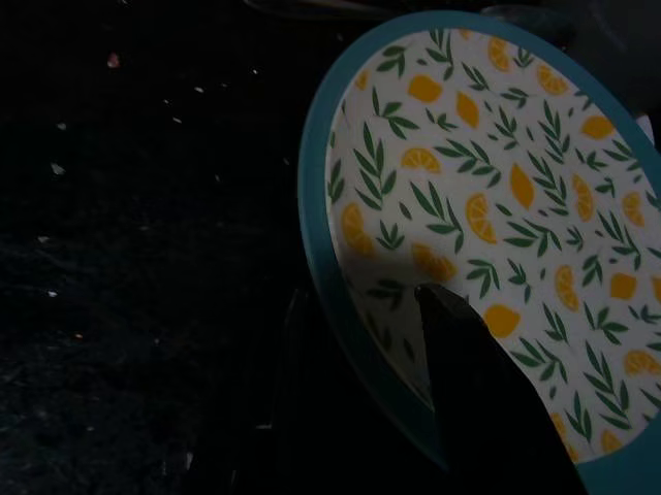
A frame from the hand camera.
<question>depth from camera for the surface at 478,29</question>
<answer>203 millimetres</answer>
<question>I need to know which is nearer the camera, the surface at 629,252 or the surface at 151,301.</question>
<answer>the surface at 151,301</answer>
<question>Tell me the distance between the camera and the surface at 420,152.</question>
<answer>175 millimetres</answer>
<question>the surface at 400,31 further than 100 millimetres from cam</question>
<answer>yes</answer>
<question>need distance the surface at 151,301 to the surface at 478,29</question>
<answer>192 millimetres</answer>
